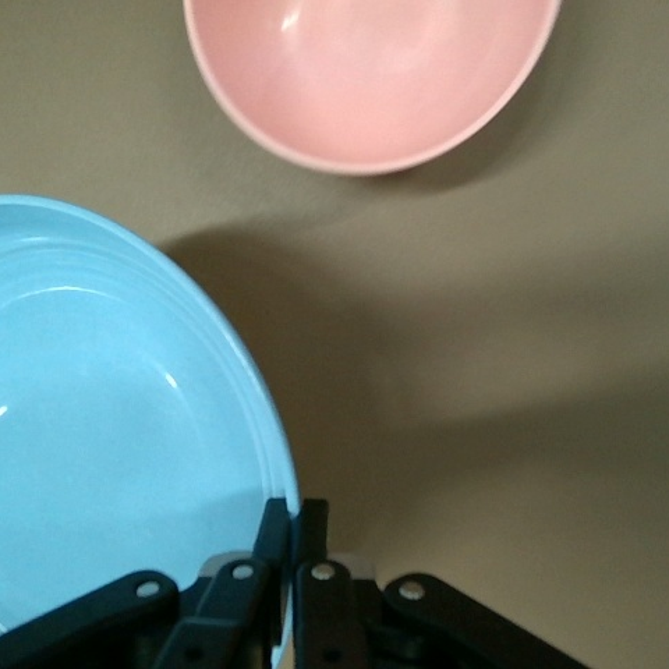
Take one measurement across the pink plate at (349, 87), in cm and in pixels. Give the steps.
Physical size: about 11.3 cm
Opposite edges: (209, 87), (517, 87)
Size in pixels = 517 - 209 = 308 px
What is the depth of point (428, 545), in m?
0.279
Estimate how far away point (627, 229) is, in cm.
24.0
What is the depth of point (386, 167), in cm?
19.6
